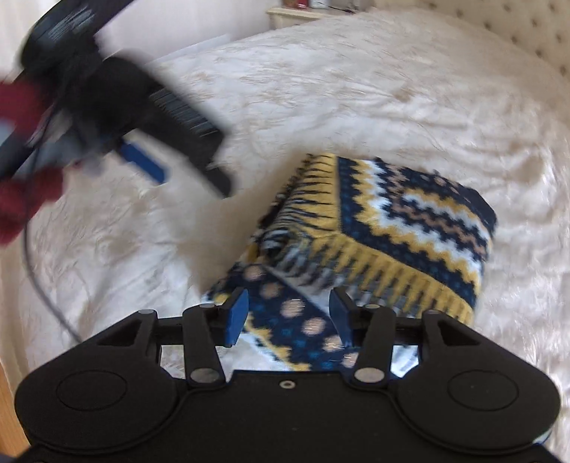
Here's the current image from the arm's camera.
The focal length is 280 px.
Q: How far away from the viewer does point (248, 367) sit?
A: 192 mm
B: 600 mm
C: 339 mm
A: A
Q: How far away from the viewer does point (273, 213) sit?
A: 270 mm
B: 534 mm
C: 1055 mm
A: A
Q: How far away from the viewer does point (249, 56) sit?
A: 526 mm
B: 304 mm
A: A
Q: How far away from the viewer does point (203, 86) sit?
A: 614 mm
B: 434 mm
C: 870 mm
D: 1233 mm
A: B
Q: How far away from the viewer does point (121, 187) sit?
A: 65 mm
B: 302 mm
C: 30 mm
D: 140 mm
A: B
